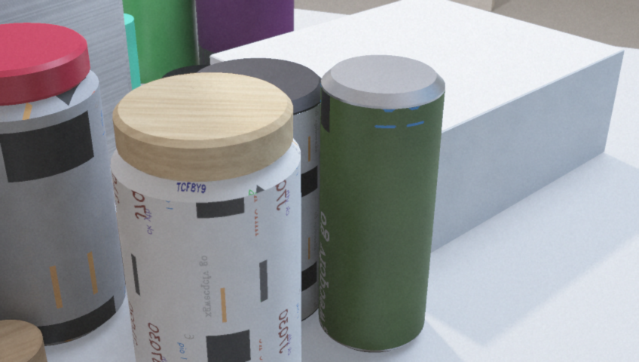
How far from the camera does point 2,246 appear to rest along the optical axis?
35.8 centimetres

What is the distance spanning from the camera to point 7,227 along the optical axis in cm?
35.3

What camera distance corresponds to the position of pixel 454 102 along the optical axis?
0.461 metres

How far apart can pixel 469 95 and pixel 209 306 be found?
24.6 centimetres

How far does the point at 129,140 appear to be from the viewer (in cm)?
26.2

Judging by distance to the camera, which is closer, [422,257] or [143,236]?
[143,236]

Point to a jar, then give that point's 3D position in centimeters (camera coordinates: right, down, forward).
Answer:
[209,219], at (-3.6, 1.2, 26.4)

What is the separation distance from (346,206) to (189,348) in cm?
9.8

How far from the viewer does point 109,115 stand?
1.597ft

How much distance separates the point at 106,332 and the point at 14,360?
0.059 m

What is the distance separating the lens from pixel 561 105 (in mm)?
510

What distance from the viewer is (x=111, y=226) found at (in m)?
0.390

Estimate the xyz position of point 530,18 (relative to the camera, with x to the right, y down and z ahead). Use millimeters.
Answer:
(976, -750, 3758)

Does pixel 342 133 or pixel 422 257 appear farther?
pixel 422 257

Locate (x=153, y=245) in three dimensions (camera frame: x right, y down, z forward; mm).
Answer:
(-56, 22, 273)

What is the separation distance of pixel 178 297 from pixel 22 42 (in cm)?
14.8

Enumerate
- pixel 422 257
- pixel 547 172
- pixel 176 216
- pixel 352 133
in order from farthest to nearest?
pixel 547 172
pixel 422 257
pixel 352 133
pixel 176 216

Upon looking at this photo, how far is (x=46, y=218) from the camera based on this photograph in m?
0.355
